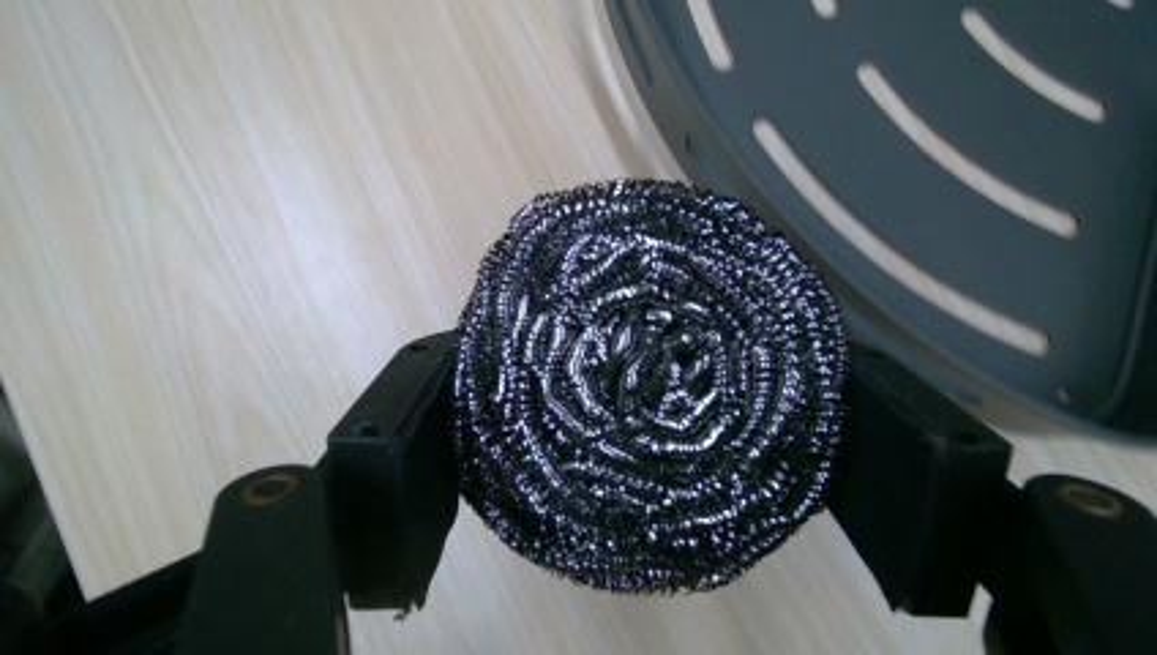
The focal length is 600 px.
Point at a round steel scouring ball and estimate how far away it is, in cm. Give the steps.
Location: (653, 369)
Endpoints: (629, 589), (669, 185)
Apparent size = sqrt((669 - 629)^2 + (589 - 185)^2) = 406 px
True size ≈ 4.8 cm
Depth = focal length * true size / apparent size = 600 * 4.8 / 406 = 7.1 cm
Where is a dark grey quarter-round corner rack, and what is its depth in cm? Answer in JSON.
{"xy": [929, 129], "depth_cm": 19.8}
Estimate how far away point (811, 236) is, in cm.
19.5
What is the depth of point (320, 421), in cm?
19.4
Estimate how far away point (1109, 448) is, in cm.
18.8
